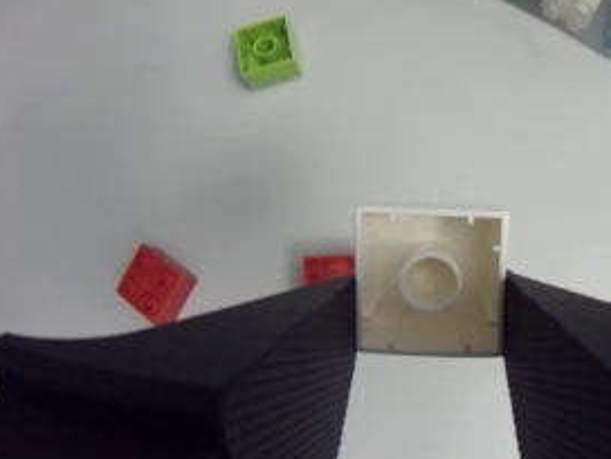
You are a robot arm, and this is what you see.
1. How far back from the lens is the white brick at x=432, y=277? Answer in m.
0.099
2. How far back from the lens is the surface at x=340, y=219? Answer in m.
0.265
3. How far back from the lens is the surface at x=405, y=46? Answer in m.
0.276
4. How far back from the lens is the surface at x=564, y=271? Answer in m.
0.233
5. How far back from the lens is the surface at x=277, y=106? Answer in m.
0.285
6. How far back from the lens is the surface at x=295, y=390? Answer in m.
0.069
